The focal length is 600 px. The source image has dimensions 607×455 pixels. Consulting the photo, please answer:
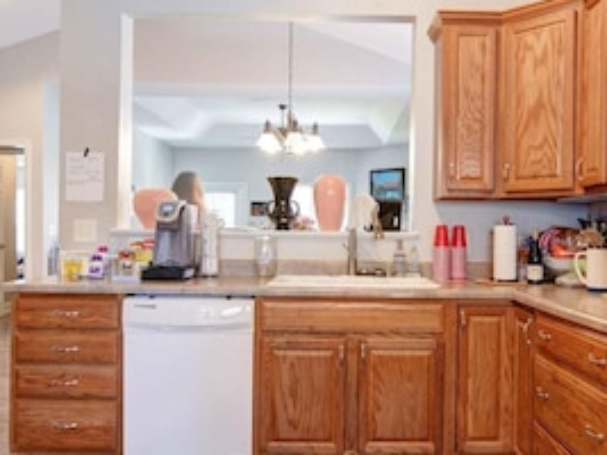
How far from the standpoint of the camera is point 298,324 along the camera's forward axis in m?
2.66

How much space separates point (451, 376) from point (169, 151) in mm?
9198

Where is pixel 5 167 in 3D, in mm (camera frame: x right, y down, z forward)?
(-3791, -767, 8020)

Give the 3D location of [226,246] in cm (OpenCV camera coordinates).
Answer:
(-41, 11, 334)

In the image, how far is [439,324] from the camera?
263cm

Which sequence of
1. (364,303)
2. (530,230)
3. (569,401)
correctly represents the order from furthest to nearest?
1. (530,230)
2. (364,303)
3. (569,401)

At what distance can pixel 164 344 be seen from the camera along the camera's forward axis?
8.83 ft

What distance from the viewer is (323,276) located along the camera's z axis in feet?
10.6

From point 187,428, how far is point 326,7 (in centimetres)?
225

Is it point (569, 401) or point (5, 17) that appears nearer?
point (569, 401)

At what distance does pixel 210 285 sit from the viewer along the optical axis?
2.79 metres

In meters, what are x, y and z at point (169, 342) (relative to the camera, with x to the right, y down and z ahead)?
(-0.58, 0.51, 2.69)

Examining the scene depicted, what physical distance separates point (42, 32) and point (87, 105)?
12.7ft

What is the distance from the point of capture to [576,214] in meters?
3.22

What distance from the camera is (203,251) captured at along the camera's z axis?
315 centimetres

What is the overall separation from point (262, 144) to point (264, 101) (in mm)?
1277

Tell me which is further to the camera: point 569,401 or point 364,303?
point 364,303

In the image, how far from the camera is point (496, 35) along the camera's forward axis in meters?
2.95

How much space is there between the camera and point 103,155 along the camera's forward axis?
10.6 ft

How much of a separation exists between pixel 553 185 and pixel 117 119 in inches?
87.4

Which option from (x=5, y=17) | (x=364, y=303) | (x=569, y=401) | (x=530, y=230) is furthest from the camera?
(x=5, y=17)

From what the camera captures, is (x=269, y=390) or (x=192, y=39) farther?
(x=192, y=39)

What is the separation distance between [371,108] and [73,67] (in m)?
5.62
